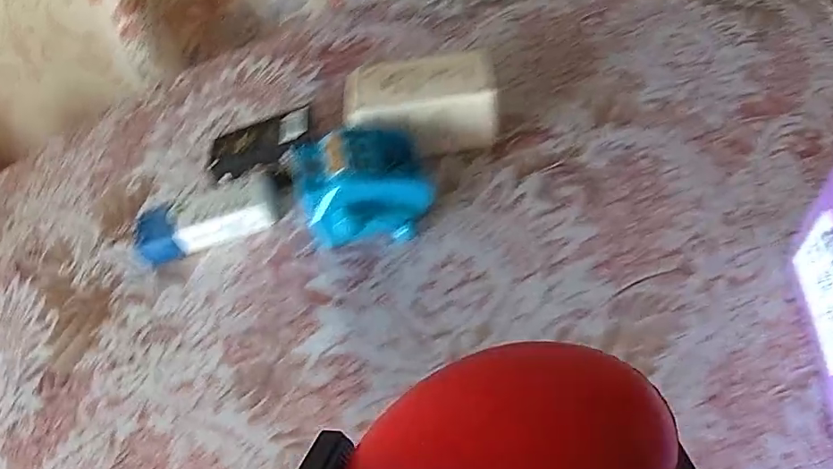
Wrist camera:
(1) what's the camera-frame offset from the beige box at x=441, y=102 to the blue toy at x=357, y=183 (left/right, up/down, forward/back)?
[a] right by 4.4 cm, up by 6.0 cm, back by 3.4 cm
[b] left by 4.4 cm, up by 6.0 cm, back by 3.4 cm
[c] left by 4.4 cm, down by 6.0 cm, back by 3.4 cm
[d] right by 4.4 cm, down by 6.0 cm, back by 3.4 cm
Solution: [c] left by 4.4 cm, down by 6.0 cm, back by 3.4 cm
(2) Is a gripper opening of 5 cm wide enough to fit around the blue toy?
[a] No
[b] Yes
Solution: [a] No
